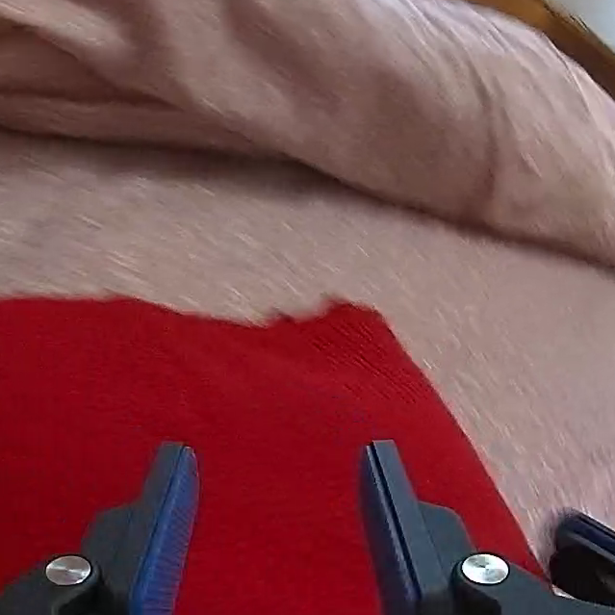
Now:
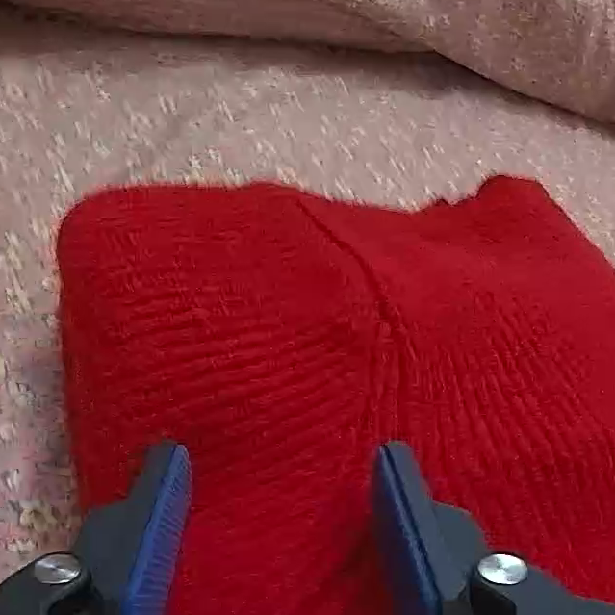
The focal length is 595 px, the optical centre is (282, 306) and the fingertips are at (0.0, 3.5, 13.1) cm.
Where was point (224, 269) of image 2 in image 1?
[86, 376]
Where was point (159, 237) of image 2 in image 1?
[28, 344]
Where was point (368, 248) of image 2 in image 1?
[212, 361]
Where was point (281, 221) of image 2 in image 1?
[134, 333]
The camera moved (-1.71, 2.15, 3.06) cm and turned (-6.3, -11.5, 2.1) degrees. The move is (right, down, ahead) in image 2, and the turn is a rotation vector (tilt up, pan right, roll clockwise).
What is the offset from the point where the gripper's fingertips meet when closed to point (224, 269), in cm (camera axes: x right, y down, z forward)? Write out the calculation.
Same point in image 1: (86, 376)
Lens distortion: too large to triangulate
Depth ≈ 16.4 cm
Right of the camera = (x - centre x) * depth / focal length = (224 - 282) * 16.4 / 595 = -1.6 cm
Down from the camera = (y - centre y) * depth / focal length = (269 - 306) * 16.4 / 595 = -1.0 cm
Offset = (right, down, depth) - fingertips = (-1.6, -1.0, 16.4) - (0.0, 3.5, 13.1) = (-1.6, -4.5, 3.3) cm
Between the fingers? no
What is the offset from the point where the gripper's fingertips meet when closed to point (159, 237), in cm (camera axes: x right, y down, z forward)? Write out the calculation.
Same point in image 1: (28, 344)
Lens distortion: too large to triangulate
Depth ≈ 16.6 cm
Right of the camera = (x - centre x) * depth / focal length = (159 - 282) * 16.6 / 595 = -3.4 cm
Down from the camera = (y - centre y) * depth / focal length = (237 - 306) * 16.6 / 595 = -1.9 cm
Offset = (right, down, depth) - fingertips = (-3.4, -1.9, 16.6) - (0.0, 3.5, 13.1) = (-3.4, -5.4, 3.5) cm
Between the fingers? no
